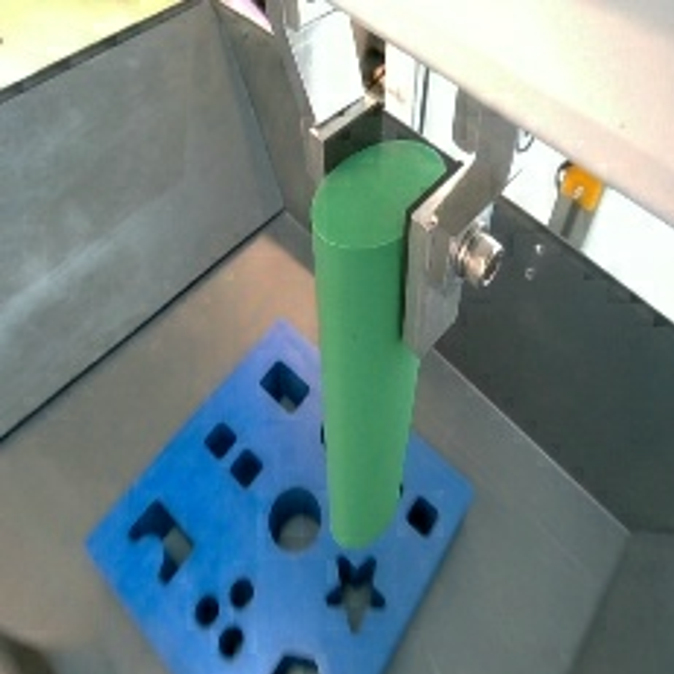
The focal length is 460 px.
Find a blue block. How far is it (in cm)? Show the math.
Position in the image: (199, 549)
Opposite edges: (160, 453), (393, 652)
Span in pixels = √((393 - 160)² + (652 - 453)²) = 306 px
Physical span ≈ 23.0 cm
Distance = focal length · physical span / span in pixels = 460 · 23.0 / 306 = 34.6 cm
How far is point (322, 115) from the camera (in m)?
0.130
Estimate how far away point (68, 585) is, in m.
0.392
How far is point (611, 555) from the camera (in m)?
0.419
